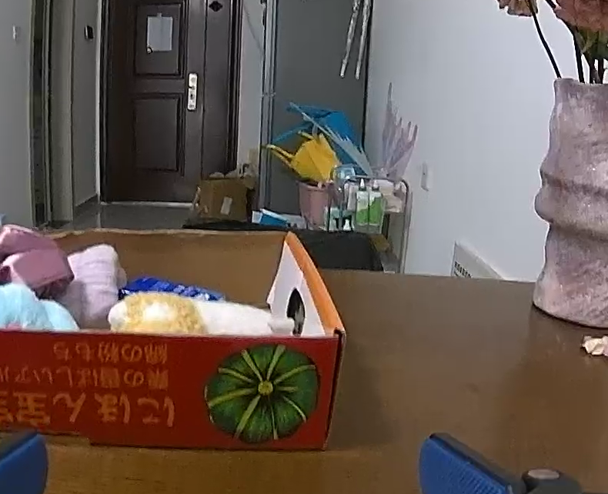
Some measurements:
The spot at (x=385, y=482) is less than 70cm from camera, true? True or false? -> true
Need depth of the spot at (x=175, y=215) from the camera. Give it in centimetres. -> 442.9cm
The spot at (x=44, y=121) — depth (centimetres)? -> 349.2cm
